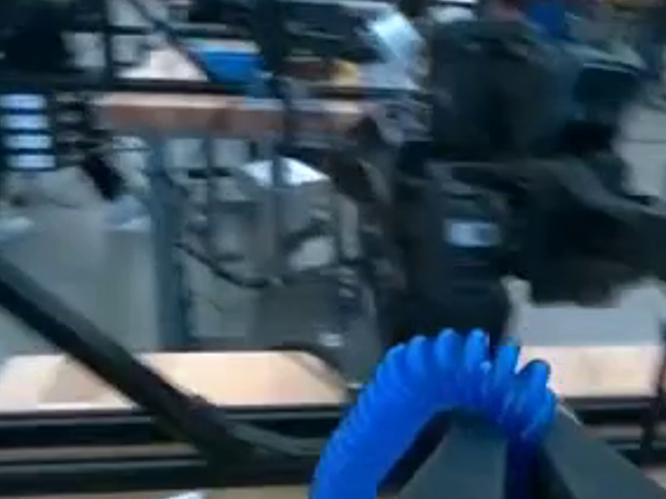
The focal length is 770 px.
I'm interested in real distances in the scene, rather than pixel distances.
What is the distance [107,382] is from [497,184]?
0.309 meters

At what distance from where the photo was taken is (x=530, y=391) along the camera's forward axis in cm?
9.9

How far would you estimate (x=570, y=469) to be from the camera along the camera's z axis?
80 millimetres

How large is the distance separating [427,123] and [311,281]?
1999 mm

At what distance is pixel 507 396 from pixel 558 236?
8.68 inches

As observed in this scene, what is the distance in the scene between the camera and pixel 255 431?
546 millimetres

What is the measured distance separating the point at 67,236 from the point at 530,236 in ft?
9.119

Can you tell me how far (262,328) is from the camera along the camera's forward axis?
2.132 metres

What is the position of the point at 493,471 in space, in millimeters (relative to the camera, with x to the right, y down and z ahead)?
(17, 24, 80)

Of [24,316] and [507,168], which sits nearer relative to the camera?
[507,168]

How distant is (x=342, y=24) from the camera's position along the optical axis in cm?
182.5

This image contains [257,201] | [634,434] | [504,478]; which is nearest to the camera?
[504,478]

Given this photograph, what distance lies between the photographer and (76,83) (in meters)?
1.786

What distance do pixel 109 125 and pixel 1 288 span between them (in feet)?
4.384

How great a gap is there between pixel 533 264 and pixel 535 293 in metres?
0.012

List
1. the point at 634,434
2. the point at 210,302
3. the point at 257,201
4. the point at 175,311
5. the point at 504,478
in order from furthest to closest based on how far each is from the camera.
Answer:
the point at 257,201, the point at 210,302, the point at 175,311, the point at 634,434, the point at 504,478

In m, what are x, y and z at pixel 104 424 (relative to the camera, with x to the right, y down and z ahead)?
(-0.161, 0.127, 0.570)

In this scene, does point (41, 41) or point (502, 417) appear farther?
point (41, 41)

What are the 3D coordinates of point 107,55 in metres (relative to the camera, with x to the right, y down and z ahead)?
(-0.489, -0.425, 1.830)

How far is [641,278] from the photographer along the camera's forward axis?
0.921 feet

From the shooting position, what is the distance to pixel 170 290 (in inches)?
77.78

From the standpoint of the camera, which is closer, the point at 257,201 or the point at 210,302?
the point at 210,302

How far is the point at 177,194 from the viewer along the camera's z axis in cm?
193.7
